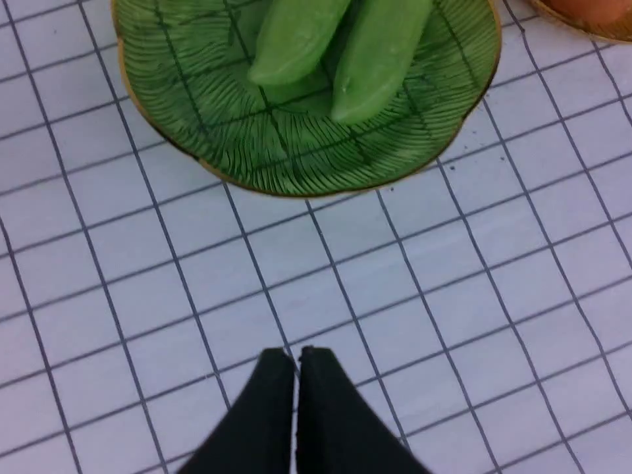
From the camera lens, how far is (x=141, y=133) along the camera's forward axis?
0.39 metres

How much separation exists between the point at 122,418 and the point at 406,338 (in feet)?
0.61

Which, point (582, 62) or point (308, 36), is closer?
point (308, 36)

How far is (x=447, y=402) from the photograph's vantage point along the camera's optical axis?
15.22 inches

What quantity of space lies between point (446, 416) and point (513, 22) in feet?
0.94

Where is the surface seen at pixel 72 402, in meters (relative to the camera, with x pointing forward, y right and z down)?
(0.352, -0.147, 0.100)

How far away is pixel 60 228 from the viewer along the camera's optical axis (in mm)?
371

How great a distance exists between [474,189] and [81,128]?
0.880ft

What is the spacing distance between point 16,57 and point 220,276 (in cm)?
20.0

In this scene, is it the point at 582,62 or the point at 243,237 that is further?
the point at 582,62

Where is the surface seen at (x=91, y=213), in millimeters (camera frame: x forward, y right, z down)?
(376, -144, -15)

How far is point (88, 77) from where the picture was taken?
0.39m

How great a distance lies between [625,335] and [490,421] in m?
0.11

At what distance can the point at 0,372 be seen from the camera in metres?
0.35

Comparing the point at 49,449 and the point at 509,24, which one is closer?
the point at 49,449

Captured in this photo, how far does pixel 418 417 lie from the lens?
1.252 ft

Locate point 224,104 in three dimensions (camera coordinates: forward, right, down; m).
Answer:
(0.394, -0.061, -0.088)

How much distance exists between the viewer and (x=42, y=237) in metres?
0.37

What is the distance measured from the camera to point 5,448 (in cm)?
34.1

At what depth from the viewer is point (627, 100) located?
450mm

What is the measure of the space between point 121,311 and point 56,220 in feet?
0.23
